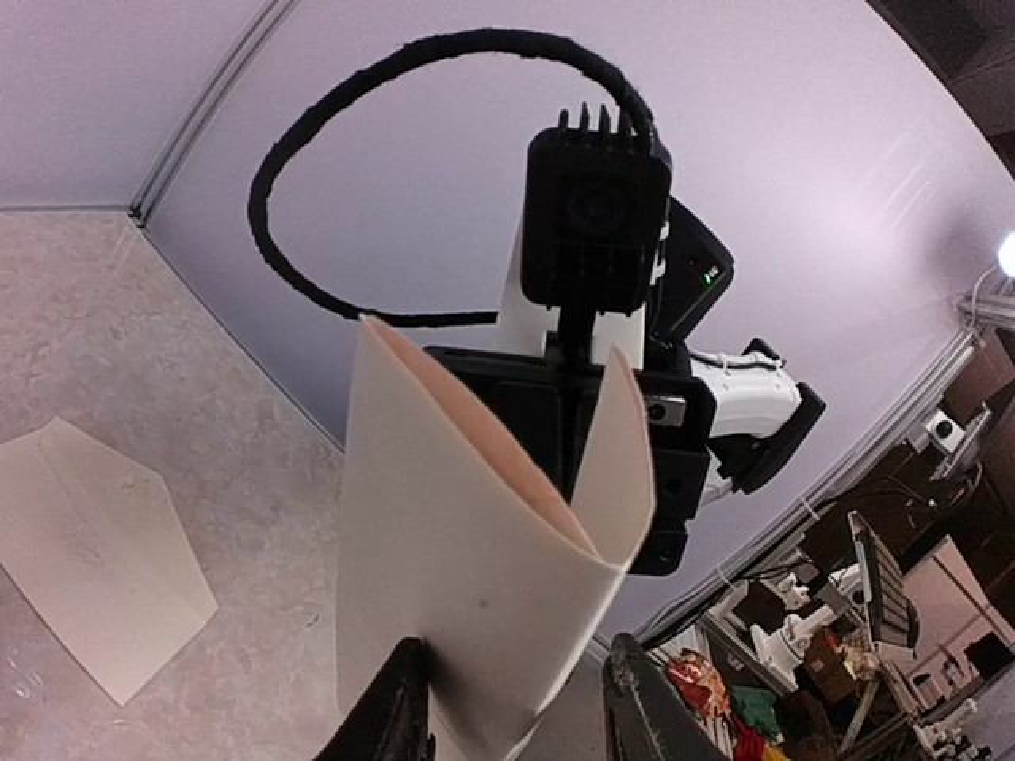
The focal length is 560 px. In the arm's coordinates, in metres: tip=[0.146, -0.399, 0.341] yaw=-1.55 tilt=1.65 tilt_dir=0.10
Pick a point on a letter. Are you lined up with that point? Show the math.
Letter: at (476, 539)
Spot straight below the gripper: below the image
Error right in the image ≈ -0.025 m
Error up in the image ≈ -0.005 m, ignoring height (the point only appears above the landing spot because of the viewpoint)
Image right, in the arm's axes = (cos(yaw), sin(yaw)) = (cos(-1.55), sin(-1.55)) = (0.021, -1.000)
Image up, in the arm's axes = (-sin(yaw), cos(yaw)) = (1.000, 0.021)
Move = error right · image right + error up · image up = -0.025 · (0.021, -1.000) + (-0.005) · (1.000, 0.021) = (-0.006, 0.025) m
Target = tip + move = (0.146, -0.399) + (-0.006, 0.025) = (0.140, -0.374) m
Distance to move = √((-0.006)² + 0.025²) = 0.026 m
Lined up (within 0.02 m)? 0.026 ≥ 0.02, so no
